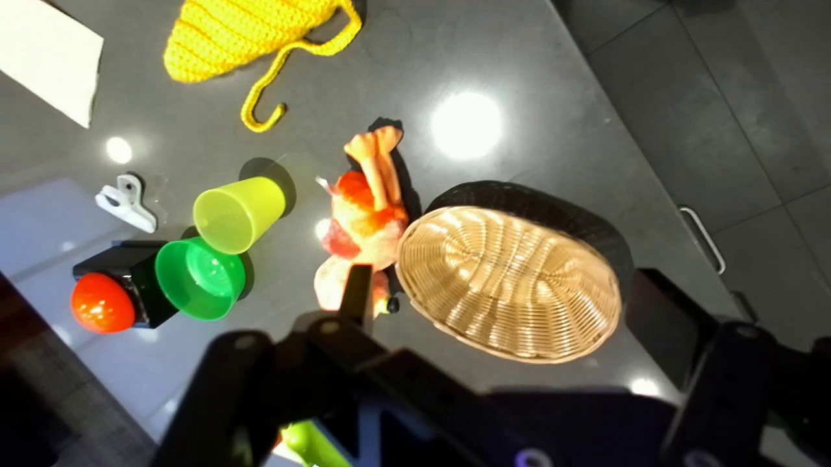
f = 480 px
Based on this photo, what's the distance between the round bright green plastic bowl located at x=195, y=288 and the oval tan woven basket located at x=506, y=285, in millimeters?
427 millimeters.
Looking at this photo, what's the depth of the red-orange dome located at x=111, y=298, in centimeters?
60.3 centimeters.
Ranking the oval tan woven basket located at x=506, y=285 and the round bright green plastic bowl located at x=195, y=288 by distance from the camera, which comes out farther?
The round bright green plastic bowl.
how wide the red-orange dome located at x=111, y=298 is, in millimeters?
86 millimeters.
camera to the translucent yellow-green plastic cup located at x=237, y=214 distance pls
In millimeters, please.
547 millimeters.
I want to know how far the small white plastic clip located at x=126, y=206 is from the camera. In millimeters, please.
626 millimeters.
